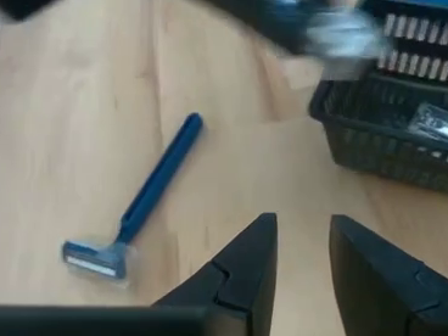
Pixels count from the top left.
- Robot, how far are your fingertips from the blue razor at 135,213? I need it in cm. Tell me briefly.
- The straight-line distance between the gripper tips and the blue razor at 135,213 is 13.9 cm.
